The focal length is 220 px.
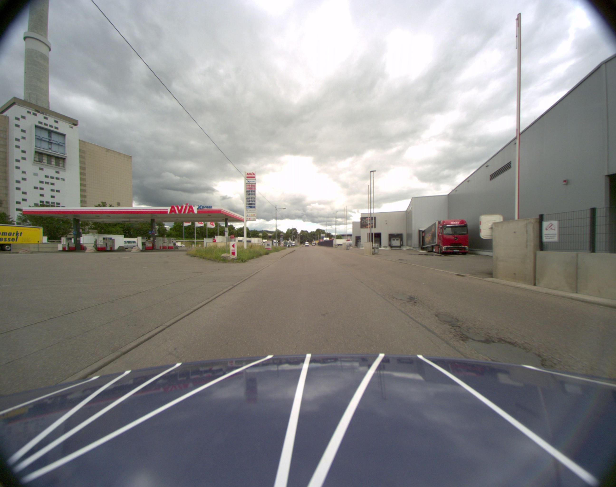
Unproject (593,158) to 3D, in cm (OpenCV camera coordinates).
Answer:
(1371, -418, 1042)

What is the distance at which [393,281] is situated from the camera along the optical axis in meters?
8.37

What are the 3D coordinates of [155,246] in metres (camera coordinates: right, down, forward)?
(-21.95, 0.09, 30.96)

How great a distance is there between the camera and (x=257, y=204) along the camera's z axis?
26658mm

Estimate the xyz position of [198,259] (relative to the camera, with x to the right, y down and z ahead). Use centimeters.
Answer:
(-919, 113, 1793)

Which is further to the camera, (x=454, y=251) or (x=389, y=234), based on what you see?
(x=389, y=234)

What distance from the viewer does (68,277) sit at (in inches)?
406

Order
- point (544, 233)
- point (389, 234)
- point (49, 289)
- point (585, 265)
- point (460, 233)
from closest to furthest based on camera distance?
point (585, 265) → point (544, 233) → point (49, 289) → point (460, 233) → point (389, 234)

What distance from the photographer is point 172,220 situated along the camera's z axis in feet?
115

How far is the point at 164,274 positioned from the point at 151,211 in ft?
65.0

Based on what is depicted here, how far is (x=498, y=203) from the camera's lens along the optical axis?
19962mm

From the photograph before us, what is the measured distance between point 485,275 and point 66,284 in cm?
1691

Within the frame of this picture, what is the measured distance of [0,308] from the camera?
17.7ft

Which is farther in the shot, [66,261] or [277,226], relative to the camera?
[277,226]

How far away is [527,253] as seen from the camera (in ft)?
22.2

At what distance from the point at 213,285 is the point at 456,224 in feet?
80.3

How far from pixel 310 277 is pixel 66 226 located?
11093 centimetres

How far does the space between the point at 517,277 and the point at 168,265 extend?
17922mm

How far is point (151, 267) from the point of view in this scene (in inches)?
534

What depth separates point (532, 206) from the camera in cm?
1499

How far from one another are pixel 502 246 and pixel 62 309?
13088 millimetres

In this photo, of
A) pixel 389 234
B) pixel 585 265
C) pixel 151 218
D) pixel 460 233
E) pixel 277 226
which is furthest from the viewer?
pixel 389 234

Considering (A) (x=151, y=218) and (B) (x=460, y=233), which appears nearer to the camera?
(B) (x=460, y=233)
